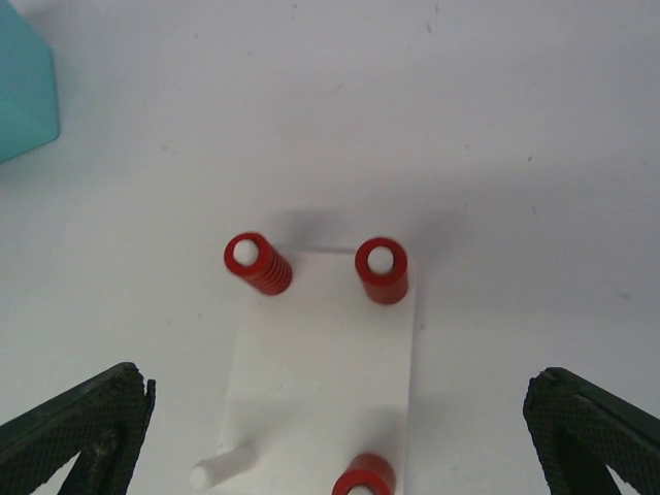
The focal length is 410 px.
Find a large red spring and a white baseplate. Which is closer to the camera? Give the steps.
Large red spring: at (382, 260), depth ≈ 22.5 cm
White baseplate: at (317, 396), depth ≈ 26.0 cm
Compare the depths: 22.5 < 26.0
Closer: large red spring
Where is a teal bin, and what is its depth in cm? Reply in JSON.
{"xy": [28, 95], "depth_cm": 36.8}
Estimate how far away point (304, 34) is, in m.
0.39
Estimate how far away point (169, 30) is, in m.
0.42
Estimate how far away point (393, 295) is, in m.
0.25
